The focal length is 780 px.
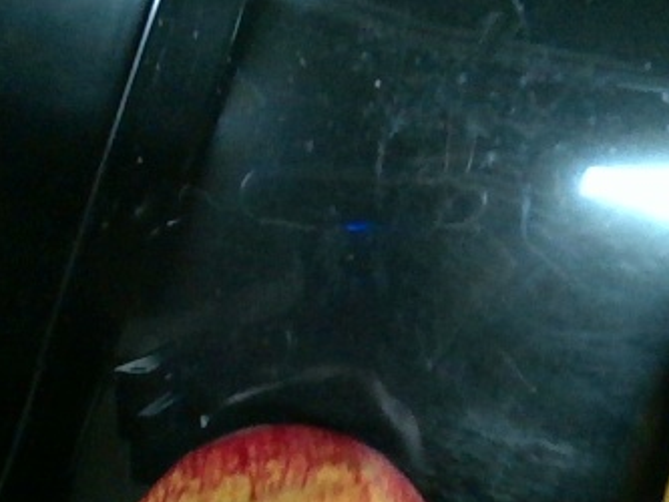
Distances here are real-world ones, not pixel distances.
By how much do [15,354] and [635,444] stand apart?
14.3cm

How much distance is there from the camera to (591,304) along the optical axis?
0.18m

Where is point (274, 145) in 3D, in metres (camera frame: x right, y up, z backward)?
(-0.014, 0.023, -0.178)

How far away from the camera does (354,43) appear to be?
0.18 metres

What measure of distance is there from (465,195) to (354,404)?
0.05m

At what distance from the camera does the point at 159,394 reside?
0.18m

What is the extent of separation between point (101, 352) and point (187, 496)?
0.06m

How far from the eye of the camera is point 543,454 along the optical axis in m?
0.18

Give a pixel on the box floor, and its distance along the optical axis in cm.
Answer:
(471, 177), 17.6 cm

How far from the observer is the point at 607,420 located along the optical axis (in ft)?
0.58

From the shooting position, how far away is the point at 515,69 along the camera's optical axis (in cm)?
17.5

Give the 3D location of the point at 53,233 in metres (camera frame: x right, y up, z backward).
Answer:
(-0.062, 0.004, -0.169)

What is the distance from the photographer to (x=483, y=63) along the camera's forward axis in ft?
0.57

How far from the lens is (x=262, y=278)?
0.18 m

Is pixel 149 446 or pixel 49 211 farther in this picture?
pixel 149 446

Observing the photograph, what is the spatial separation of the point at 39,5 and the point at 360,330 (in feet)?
0.31
